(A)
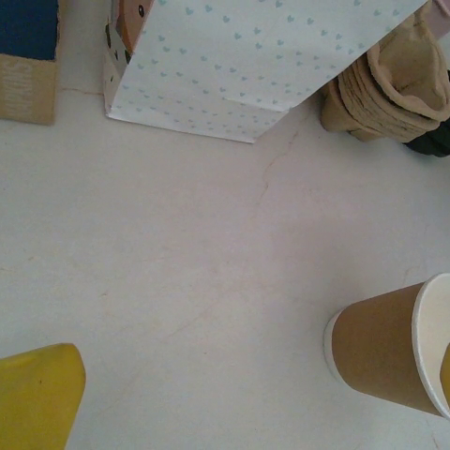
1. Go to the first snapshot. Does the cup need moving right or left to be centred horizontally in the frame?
left
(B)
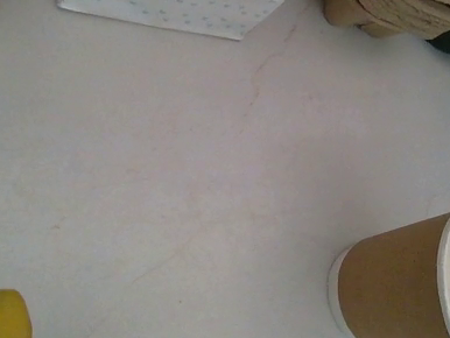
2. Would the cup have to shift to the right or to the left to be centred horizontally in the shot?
left
